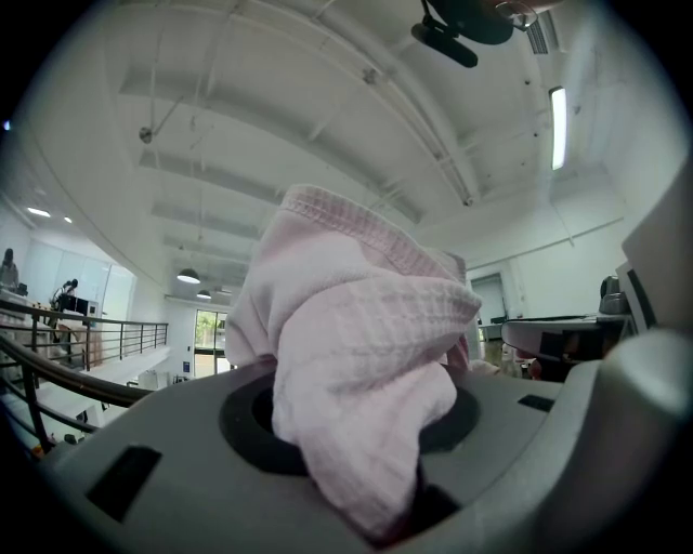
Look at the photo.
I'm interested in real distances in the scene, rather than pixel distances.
Compute the norm of the vector from the point at [433, 218] to the point at [343, 136]. No need to be exact. Tell me briefly. -> Looks like 2.5 m.
the depth at the point at [433, 218]? No need to be exact. Tell me briefly. -> I'd say 3.3 m.
In terms of distance to the camera, which is greater: the point at [343, 136] or the point at [388, 184]? Tell me briefly. -> The point at [388, 184].
For the log: distance between the point at [388, 184] and the point at [223, 179]? No need to be exact. Tell me briefly. -> Roughly 2.9 m.
am i right that the point at [248, 146] is further from camera than the point at [258, 167]
True or false? -> false
How far away from the viewer does the point at [223, 179] sit? No need to be exact. Tell me briefly. -> Maybe 2.2 m.
From this vantage point, how far off is the point at [493, 223]? No need to be exact. Tell me briefly. -> It's about 2.4 m away.
